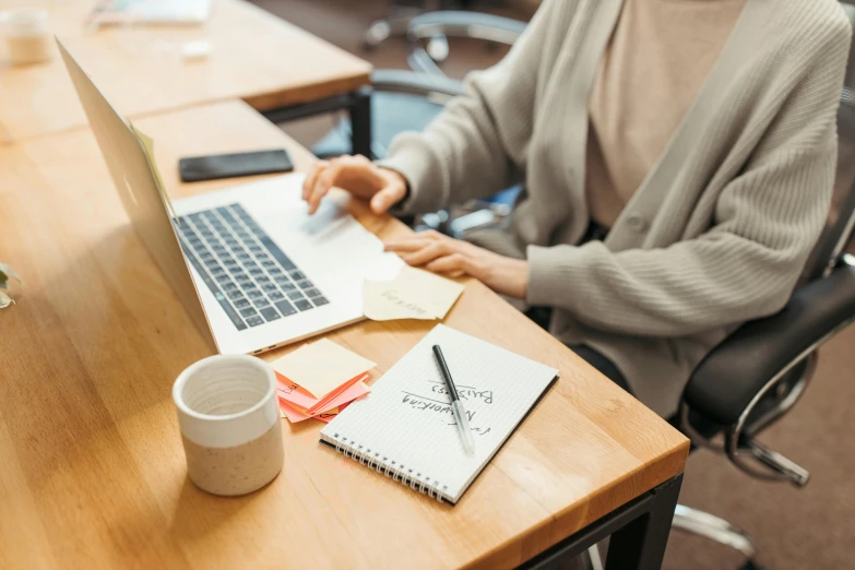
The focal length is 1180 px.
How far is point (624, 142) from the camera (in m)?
1.36
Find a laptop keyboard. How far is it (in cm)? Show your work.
Pixel: (245, 268)
Opposite edges: (185, 215), (298, 312)
Size in the image = √((298 - 185)² + (312 - 215)²) = 149 px
Actual size ≈ 14.6 cm
Distance from the camera = focal length · actual size / size in the image = 1180 · 14.6 / 149 = 115.6 cm
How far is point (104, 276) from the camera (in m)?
1.15
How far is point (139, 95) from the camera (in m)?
1.53
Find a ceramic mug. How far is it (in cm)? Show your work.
Pixel: (229, 424)
Opposite edges: (221, 355), (239, 494)
Size in the image = √((239 - 221)² + (494 - 355)²) = 140 px
Actual size ≈ 10.6 cm
Distance from the camera = focal length · actual size / size in the image = 1180 · 10.6 / 140 = 89.3 cm
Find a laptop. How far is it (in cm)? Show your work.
Pixel: (237, 244)
Opposite edges: (57, 40), (358, 319)
Size in the image = √((358 - 57)² + (319 - 40)²) = 410 px
Actual size ≈ 39.7 cm
Distance from the camera = focal length · actual size / size in the image = 1180 · 39.7 / 410 = 114.3 cm
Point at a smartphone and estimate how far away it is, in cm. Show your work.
Pixel: (234, 165)
Opposite edges: (178, 170), (293, 163)
Size in the image = √((293 - 178)² + (170 - 163)²) = 115 px
Actual size ≈ 13.1 cm
Distance from the camera = focal length · actual size / size in the image = 1180 · 13.1 / 115 = 134.4 cm
